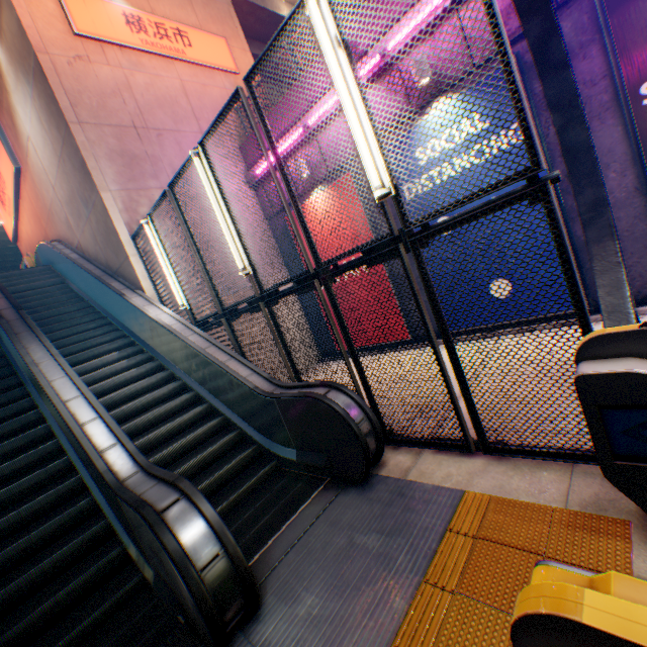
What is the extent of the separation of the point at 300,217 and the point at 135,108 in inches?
280

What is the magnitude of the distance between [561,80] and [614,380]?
156 inches

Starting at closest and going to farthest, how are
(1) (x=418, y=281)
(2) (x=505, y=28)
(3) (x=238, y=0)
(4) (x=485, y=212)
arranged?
(4) (x=485, y=212)
(2) (x=505, y=28)
(1) (x=418, y=281)
(3) (x=238, y=0)

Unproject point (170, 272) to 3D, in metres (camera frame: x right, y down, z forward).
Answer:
(-3.12, -1.04, 6.59)

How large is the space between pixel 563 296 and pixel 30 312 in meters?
11.7

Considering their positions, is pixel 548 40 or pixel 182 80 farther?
pixel 182 80

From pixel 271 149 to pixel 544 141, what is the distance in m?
4.63

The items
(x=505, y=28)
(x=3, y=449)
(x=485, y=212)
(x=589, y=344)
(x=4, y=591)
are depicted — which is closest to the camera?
(x=589, y=344)

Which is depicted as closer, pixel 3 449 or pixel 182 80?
pixel 3 449

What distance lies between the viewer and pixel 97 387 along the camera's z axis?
5.84 meters

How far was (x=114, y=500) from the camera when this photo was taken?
3350 millimetres

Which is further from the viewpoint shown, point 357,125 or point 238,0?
point 238,0

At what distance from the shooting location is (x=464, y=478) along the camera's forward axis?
3.27m

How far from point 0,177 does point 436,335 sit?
1642cm

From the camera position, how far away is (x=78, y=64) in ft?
23.8

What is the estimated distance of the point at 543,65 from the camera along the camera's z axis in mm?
3883

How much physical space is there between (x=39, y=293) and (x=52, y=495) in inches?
278

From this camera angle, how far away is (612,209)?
5.11 meters

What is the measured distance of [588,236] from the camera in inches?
161

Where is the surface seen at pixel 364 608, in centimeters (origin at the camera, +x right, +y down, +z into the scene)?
(30, 212, 241)

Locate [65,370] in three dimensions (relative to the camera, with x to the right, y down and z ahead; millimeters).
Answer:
(-3683, 670, 4613)

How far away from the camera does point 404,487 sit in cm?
347

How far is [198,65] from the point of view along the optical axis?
9414 mm
